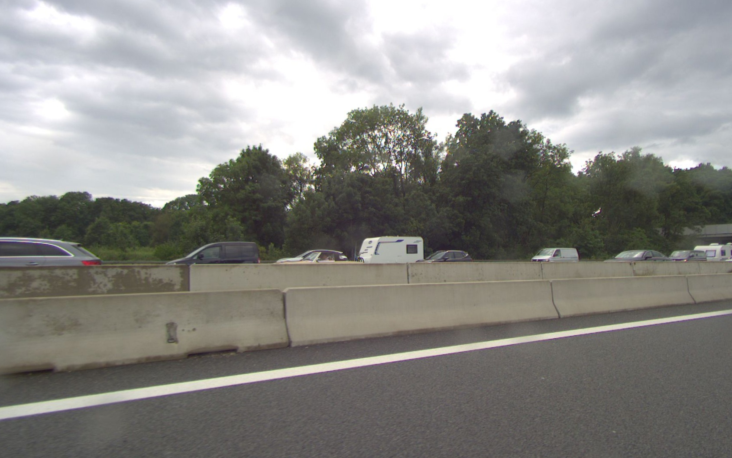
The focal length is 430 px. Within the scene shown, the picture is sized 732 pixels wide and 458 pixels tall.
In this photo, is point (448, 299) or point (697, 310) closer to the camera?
point (448, 299)

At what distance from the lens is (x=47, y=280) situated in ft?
27.6

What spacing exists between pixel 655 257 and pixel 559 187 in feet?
158

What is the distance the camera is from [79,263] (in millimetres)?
8713

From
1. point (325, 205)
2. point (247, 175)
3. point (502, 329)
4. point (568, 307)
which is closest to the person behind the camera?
point (502, 329)

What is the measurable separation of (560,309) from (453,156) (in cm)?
4884

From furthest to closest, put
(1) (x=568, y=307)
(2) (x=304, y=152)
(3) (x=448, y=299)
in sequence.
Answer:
(2) (x=304, y=152) → (1) (x=568, y=307) → (3) (x=448, y=299)

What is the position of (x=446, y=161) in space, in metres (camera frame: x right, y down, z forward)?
(12.99, -10.43, 68.76)

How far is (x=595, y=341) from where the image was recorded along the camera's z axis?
6.40 meters

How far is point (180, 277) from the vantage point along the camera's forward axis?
9.62 m

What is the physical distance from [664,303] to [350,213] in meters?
39.0

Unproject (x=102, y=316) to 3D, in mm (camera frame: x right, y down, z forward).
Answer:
(-3149, 1012, 5142)

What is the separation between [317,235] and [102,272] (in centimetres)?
3889

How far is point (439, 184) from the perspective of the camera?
2250 inches

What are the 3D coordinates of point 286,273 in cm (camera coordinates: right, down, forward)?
(-201, 110, 1082)

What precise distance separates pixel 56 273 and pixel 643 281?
13712 millimetres

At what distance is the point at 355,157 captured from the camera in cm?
5447

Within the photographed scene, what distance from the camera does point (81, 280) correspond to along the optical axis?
866 centimetres

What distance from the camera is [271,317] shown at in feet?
20.1

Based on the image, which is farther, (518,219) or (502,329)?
(518,219)

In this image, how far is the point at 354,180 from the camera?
1930 inches

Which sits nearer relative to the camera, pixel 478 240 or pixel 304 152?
pixel 478 240

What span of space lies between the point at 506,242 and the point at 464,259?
52032 mm
